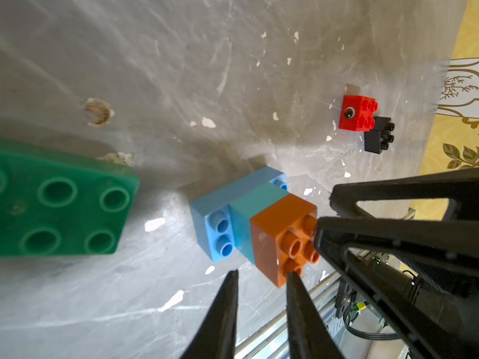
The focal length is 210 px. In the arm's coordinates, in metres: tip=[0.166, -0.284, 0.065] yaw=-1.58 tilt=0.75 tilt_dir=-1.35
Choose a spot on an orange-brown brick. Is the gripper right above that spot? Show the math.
Orange-brown brick: pixel (283, 239)
Going straight down, the gripper lands at: (215, 241)
Offset right in the picture: about 0.016 m
Offset up in the picture: about 0.013 m
Picture right, in the arm's axes = (cos(yaw), sin(yaw)) = (cos(-1.58), sin(-1.58)) = (-0.009, -1.000)
Picture up, in the arm's axes = (-sin(yaw), cos(yaw)) = (1.000, -0.009)
Move = offset right * picture right + offset up * picture up = 0.016 * (-0.009, -1.000) + 0.013 * (1.000, -0.009) = (0.013, -0.016) m
Target = tip + move = (0.166, -0.284) + (0.013, -0.016) = (0.179, -0.300) m
Distance to move = sqrt(0.013^2 + (-0.016)^2) = 0.021 m
Lined up (within 0.02 m)? 0.021 >= 0.02, so no
